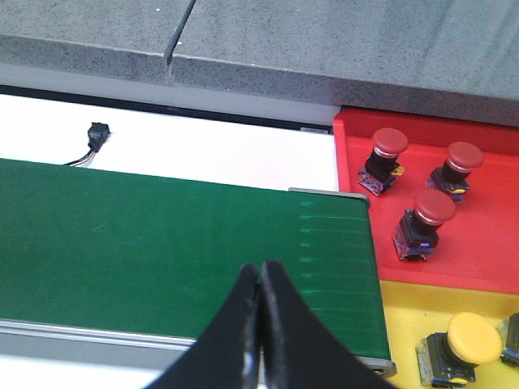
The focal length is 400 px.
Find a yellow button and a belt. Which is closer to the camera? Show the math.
Yellow button: at (465, 344), depth ≈ 28.7 cm
Belt: at (162, 236), depth ≈ 33.4 cm
Compare the depths: 28.7 < 33.4
Answer: yellow button
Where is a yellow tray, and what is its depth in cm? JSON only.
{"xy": [406, 313], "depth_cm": 38.1}
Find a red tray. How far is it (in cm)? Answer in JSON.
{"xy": [486, 251], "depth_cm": 43.4}
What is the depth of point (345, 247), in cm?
34.4
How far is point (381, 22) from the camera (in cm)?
58.2
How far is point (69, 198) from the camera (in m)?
0.351
